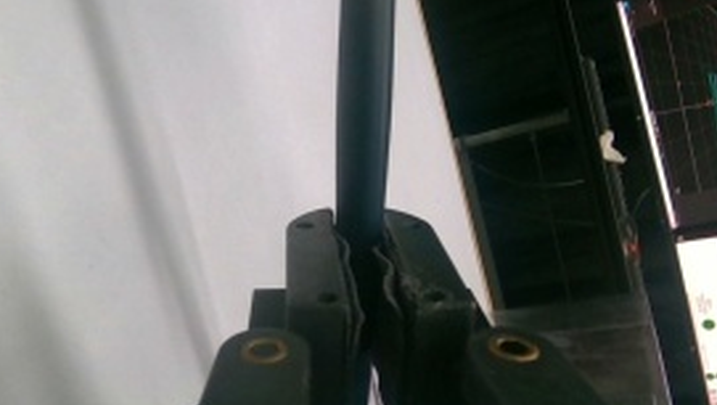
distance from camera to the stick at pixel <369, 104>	87 mm.
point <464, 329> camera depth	76 mm.
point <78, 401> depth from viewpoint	108 mm.
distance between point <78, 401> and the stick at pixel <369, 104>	82 mm.
